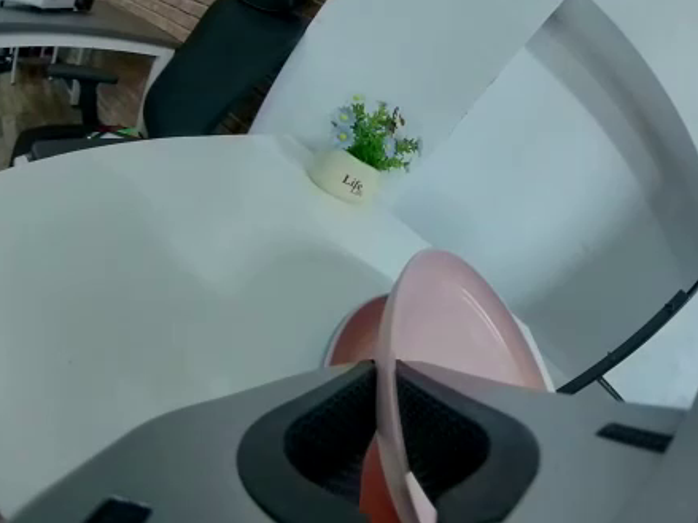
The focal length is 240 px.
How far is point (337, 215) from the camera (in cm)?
37.6
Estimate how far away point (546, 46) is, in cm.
46.5
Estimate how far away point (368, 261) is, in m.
0.331
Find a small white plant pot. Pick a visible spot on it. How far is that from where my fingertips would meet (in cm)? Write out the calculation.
Where the fingertips would meet: pixel (392, 355), depth ≈ 11.0 cm
Small white plant pot: pixel (345, 177), depth ≈ 39.7 cm
Ahead = object depth - fingertip depth = 39.7 - 11.0 = 28.7 cm
Right of the fingertips ≈ -5.8 cm
Down from the fingertips ≈ -16.8 cm
Straight-line distance = √(ahead² + right² + down²) = √(28.7² + (-5.8)² + (-16.8)²) = 33.8 cm
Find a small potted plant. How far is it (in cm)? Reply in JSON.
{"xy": [369, 145], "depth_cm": 35.9}
